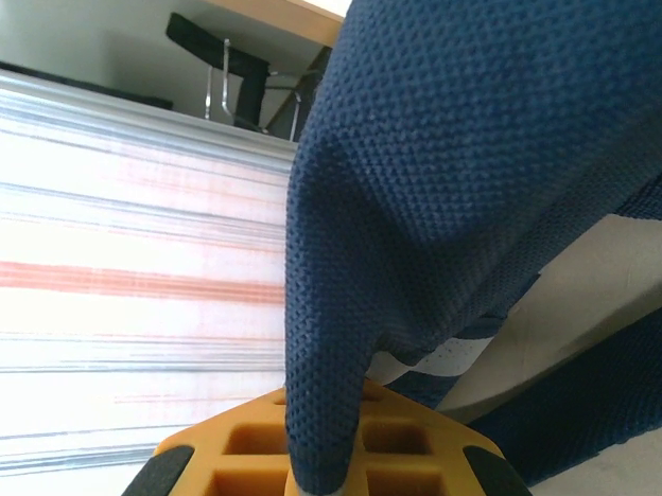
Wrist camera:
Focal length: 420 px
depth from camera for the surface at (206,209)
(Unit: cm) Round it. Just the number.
63

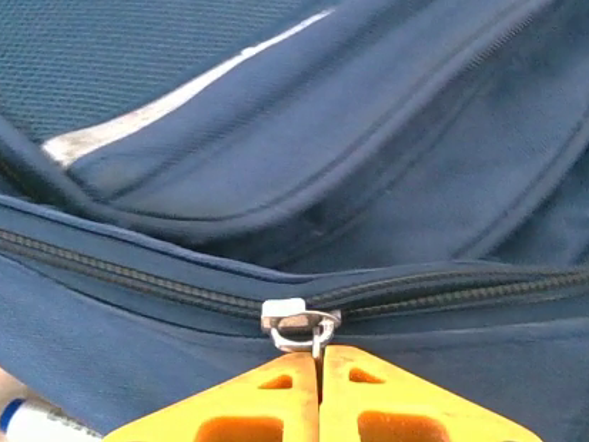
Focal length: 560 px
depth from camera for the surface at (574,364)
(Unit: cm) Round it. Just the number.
14

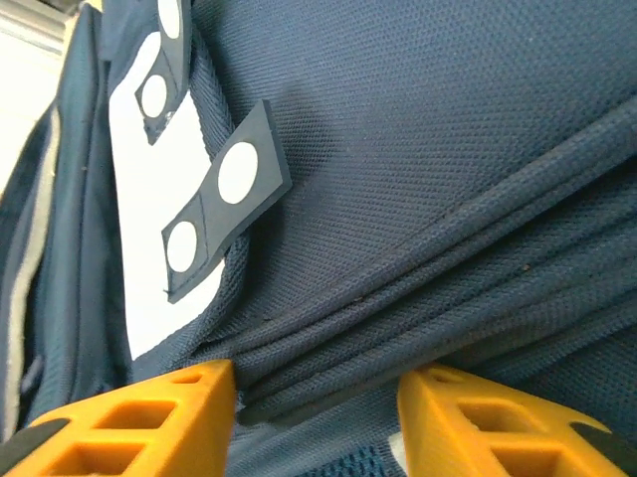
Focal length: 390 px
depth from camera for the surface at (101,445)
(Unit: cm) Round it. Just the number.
6

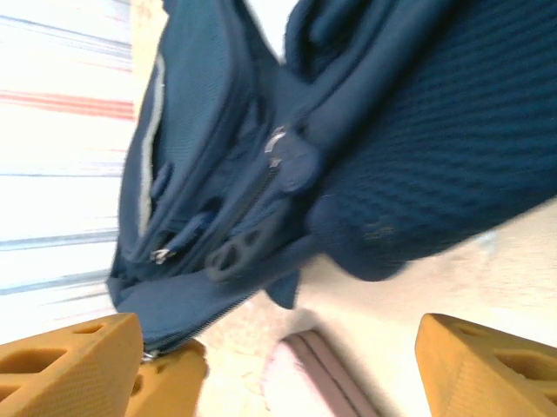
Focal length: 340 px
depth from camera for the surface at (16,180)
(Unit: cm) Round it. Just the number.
51

